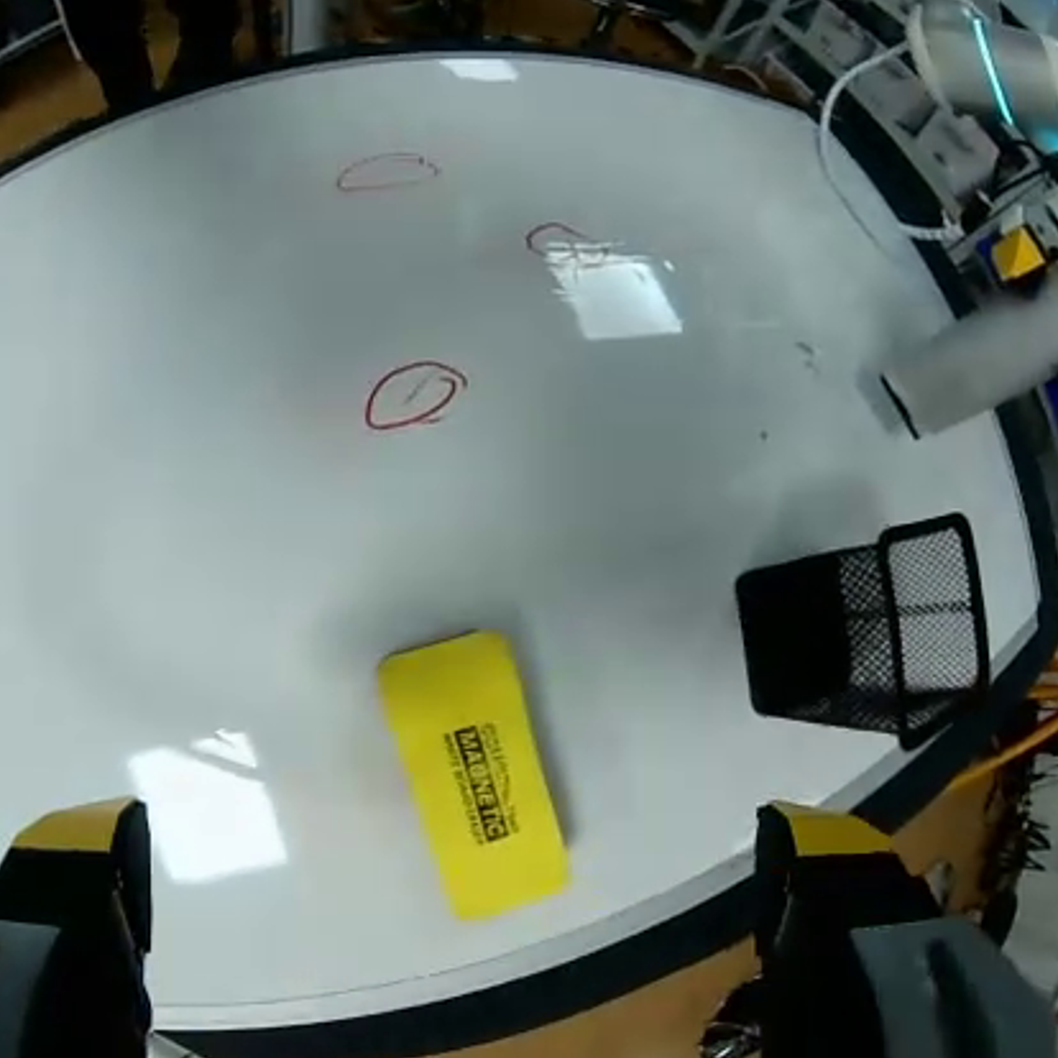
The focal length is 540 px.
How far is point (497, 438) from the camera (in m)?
0.229
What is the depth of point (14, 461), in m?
0.202
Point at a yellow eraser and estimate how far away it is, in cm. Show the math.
Pixel: (453, 696)
Edges: (414, 792), (537, 757)
Apparent size = sqrt((537 - 414)^2 + (792 - 757)^2) = 128 px
True size ≈ 4.7 cm
Distance = focal length * true size / apparent size = 540 * 4.7 / 128 = 19.8 cm
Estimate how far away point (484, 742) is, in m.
0.189
